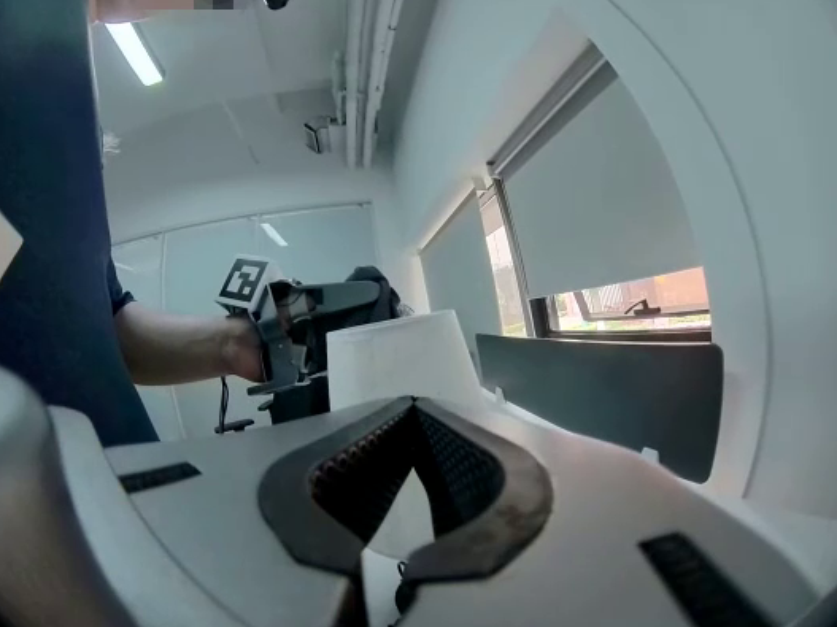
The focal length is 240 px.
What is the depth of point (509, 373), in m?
0.762
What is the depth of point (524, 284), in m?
1.028
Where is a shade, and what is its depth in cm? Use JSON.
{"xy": [399, 359], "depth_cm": 14.7}
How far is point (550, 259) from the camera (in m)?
0.851
